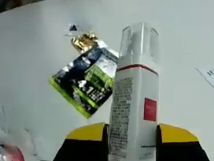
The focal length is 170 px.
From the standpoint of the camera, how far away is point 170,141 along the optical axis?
87mm

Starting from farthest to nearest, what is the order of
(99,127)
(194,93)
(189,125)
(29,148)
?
(194,93), (189,125), (29,148), (99,127)

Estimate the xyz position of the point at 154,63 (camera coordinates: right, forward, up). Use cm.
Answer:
(3.6, 12.3, 1.3)

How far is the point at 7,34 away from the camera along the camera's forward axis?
40.9 cm

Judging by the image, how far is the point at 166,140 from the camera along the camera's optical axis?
0.089 metres

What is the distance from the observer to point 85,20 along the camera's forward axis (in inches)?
18.16

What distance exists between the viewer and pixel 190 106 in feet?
1.032

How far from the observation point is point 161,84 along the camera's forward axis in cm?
34.5

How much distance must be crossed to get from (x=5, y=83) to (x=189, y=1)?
2.395ft

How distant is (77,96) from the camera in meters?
0.319

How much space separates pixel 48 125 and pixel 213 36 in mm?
543

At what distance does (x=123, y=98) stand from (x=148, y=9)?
0.493 meters

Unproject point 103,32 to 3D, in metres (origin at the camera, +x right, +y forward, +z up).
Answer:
(-0.011, 0.431, 0.126)

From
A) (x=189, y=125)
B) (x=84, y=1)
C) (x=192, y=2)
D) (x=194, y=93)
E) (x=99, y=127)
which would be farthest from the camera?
(x=192, y=2)

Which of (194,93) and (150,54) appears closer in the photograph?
(150,54)

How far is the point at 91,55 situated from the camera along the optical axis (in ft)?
1.243

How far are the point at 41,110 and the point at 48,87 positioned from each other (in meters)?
0.052

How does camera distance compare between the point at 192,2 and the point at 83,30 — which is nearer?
the point at 83,30

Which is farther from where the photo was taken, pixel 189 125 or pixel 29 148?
pixel 189 125

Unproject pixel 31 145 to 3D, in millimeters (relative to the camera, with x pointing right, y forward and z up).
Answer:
(-135, 257, -119)

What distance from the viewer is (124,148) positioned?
101 millimetres

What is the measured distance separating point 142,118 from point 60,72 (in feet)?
0.904

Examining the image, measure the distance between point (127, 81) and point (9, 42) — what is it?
40.4 centimetres
